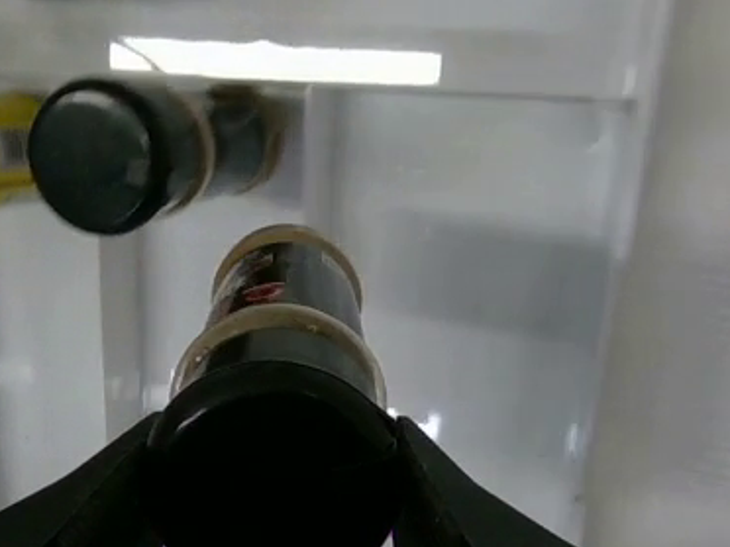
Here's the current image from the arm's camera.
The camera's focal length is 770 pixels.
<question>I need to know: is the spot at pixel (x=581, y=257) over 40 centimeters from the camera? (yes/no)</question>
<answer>no</answer>
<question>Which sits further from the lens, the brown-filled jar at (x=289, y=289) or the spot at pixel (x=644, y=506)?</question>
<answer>the spot at pixel (x=644, y=506)</answer>
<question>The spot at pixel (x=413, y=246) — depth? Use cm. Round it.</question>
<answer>29 centimeters</answer>
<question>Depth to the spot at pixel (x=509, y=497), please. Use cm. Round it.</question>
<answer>31 centimeters</answer>
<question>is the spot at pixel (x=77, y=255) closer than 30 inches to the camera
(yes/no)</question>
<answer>yes</answer>
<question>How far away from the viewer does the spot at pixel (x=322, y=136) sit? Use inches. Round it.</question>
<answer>12 inches</answer>
